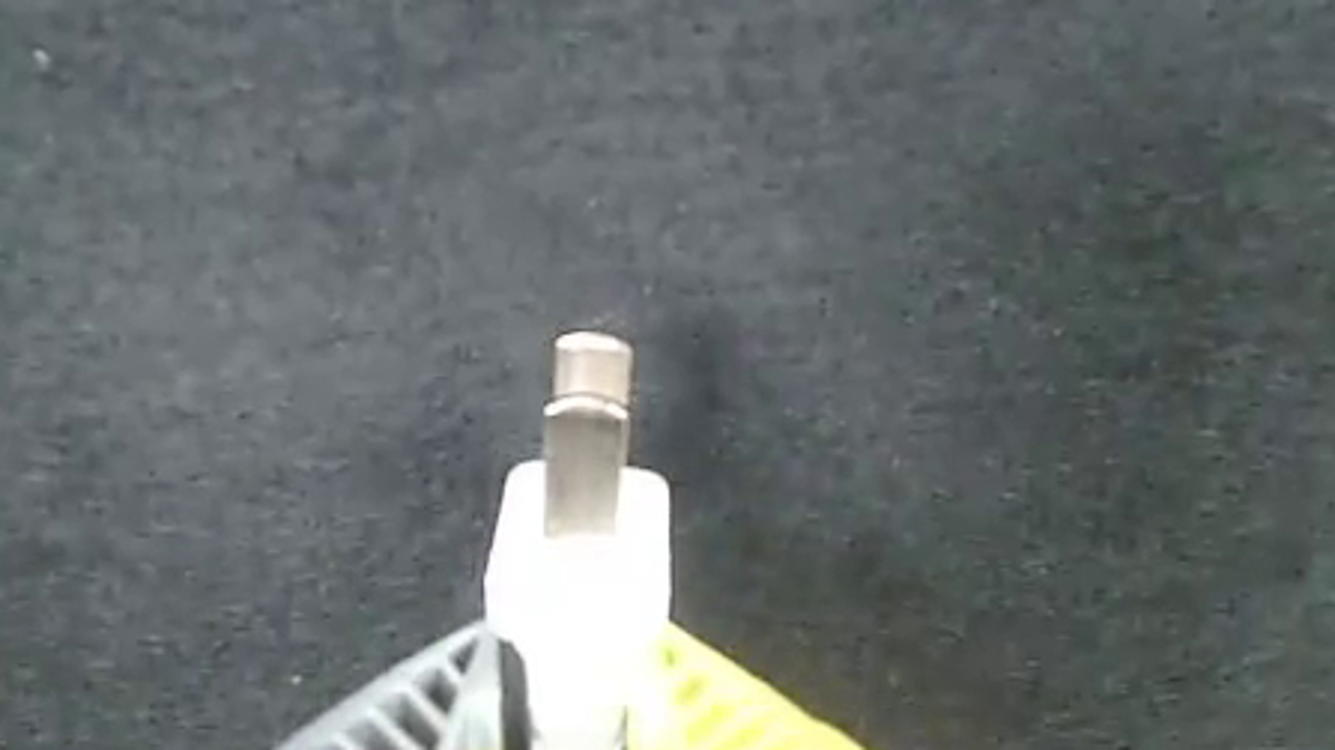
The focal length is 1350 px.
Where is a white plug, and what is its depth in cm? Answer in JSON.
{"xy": [583, 539], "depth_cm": 11.6}
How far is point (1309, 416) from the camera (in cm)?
14.7
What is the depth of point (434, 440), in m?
0.149
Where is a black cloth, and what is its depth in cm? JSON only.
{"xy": [1061, 159], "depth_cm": 13.4}
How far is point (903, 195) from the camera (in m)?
0.136
